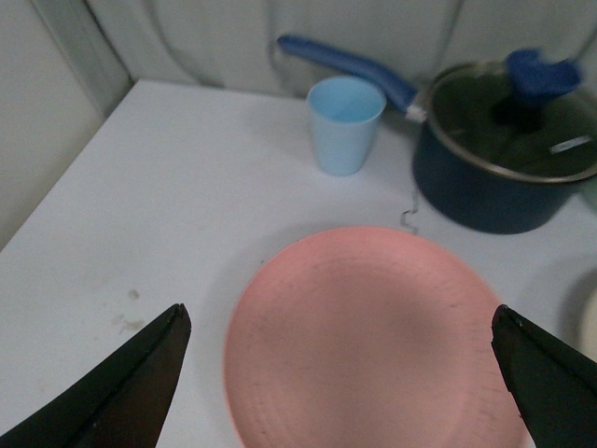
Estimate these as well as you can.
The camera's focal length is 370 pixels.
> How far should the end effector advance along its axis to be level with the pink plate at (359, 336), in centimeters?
~14.6 cm
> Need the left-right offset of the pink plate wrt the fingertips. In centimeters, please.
Right 4.2 cm
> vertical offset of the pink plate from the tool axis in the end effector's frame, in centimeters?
Down 16.3 cm
